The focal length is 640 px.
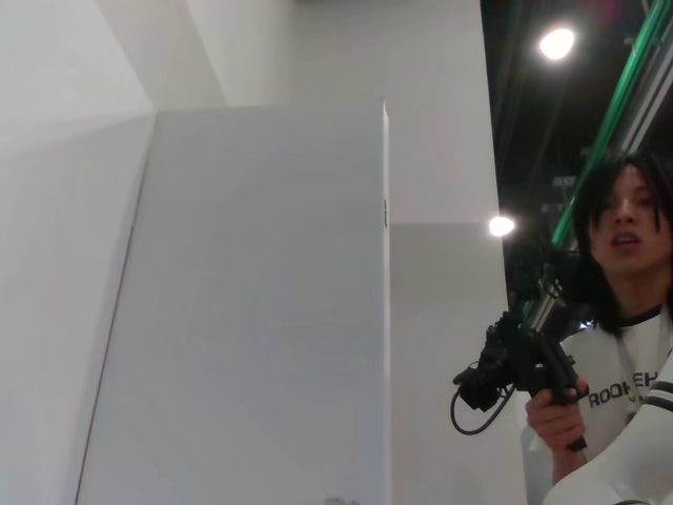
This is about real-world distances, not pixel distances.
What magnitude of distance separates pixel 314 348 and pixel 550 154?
416.6 centimetres

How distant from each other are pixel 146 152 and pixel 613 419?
2.812ft

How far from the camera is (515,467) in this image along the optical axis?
5.559ft

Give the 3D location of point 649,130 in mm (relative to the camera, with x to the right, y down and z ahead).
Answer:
(1526, -597, 3094)

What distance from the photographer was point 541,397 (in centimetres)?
87.9

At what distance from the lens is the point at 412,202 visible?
7.078 ft

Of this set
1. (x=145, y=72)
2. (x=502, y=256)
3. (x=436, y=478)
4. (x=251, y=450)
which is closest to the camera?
(x=251, y=450)

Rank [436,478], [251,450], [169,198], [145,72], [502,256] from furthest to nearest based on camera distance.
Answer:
[502,256], [436,478], [145,72], [169,198], [251,450]

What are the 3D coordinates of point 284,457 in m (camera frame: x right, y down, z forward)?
(-0.056, 0.247, 0.787)

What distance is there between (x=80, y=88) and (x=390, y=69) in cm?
178.6

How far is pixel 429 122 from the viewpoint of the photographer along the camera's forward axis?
7.581 ft

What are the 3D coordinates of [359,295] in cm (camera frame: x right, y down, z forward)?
(4.0, 5.4, 87.5)

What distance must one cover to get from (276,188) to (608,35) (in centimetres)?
333.1

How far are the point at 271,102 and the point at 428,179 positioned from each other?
59.6 centimetres

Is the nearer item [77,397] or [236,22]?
[77,397]

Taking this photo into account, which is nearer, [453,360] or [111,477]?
[111,477]

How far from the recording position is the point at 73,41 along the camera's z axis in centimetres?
82.0

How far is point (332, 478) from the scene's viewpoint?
0.769 m

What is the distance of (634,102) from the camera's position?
311.9 cm

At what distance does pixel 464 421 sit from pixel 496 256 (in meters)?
0.536

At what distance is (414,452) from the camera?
1.767 m

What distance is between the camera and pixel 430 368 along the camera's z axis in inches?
73.70

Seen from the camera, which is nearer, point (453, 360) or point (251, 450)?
point (251, 450)
